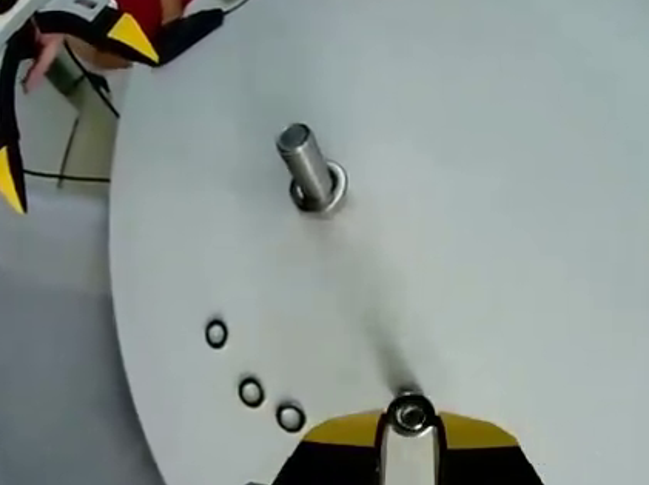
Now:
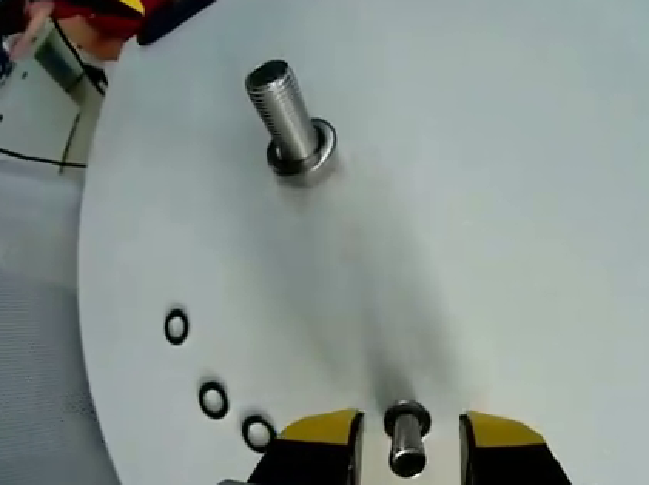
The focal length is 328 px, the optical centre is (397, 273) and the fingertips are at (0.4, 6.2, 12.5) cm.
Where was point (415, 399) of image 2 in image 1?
[422, 395]
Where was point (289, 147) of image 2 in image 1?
[309, 188]
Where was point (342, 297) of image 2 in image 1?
[358, 310]
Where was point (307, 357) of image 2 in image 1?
[331, 356]
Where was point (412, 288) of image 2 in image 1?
[414, 303]
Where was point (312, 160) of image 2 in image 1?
[328, 199]
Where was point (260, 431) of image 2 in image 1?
[292, 415]
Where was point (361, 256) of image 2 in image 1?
[371, 276]
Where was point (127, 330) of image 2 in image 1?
[167, 337]
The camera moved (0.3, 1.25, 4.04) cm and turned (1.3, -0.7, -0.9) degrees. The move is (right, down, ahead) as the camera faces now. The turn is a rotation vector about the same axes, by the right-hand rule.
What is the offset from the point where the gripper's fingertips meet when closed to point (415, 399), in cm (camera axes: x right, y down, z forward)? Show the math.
Match in image 1: (422, 395)
Lens distortion: small
Without the rotation = (422, 395) rotated by (-1.3, 0.7, 0.9) degrees = (424, 404)
Disparity in x = 424 - 415 = 9 px, too small to triangulate
Depth ~ 13.2 cm
Right of the camera ~ 0.8 cm
Down from the camera ~ 5.4 cm
From the fingertips = (right, down, depth) - fingertips = (0.8, 5.4, 13.2) - (0.4, 6.2, 12.5) = (0.4, -0.8, 0.7) cm
Is that point where the fingertips would close? maybe
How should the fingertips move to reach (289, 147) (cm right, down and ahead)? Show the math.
Match in image 1: (309, 188)
Lens distortion: too large to triangulate
Depth ~ 13.4 cm
Right of the camera ~ -4.9 cm
Down from the camera ~ -5.7 cm
From the fingertips = (right, down, depth) - fingertips = (-4.9, -5.7, 13.4) - (0.4, 6.2, 12.5) = (-5.3, -11.9, 0.9) cm
Is that point where the fingertips would close? no
